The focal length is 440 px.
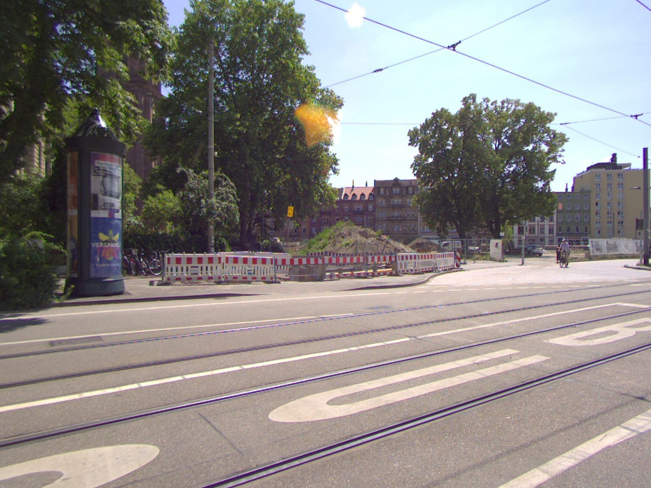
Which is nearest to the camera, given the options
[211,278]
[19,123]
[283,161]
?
[19,123]

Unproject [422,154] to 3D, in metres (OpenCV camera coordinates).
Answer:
(13.62, -12.22, 62.55)

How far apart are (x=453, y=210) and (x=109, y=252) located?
5249 centimetres

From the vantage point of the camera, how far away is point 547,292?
1298cm

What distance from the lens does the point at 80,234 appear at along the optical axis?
39.4 ft

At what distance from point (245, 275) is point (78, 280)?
6.72 m

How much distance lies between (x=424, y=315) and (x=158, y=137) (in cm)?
2709

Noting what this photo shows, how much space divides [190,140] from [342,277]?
1529 cm

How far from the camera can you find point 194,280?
60.1 ft

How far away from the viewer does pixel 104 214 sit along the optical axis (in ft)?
40.7

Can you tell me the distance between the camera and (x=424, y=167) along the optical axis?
203 ft

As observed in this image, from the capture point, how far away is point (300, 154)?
32.1 meters

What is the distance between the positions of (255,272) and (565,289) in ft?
42.1

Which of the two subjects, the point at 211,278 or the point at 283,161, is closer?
the point at 211,278

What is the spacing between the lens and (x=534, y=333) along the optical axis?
722 centimetres

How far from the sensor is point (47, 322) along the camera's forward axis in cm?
807

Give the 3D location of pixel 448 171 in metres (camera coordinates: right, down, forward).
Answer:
(16.15, -9.09, 58.49)

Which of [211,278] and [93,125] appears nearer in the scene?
[93,125]

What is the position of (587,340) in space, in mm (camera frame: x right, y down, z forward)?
(3882, 1380, 6713)

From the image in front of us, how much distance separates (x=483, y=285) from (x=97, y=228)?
41.1 feet

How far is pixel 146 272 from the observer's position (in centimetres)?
1989

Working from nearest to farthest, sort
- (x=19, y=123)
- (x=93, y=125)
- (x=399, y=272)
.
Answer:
(x=19, y=123) → (x=93, y=125) → (x=399, y=272)

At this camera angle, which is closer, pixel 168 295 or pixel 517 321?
pixel 517 321
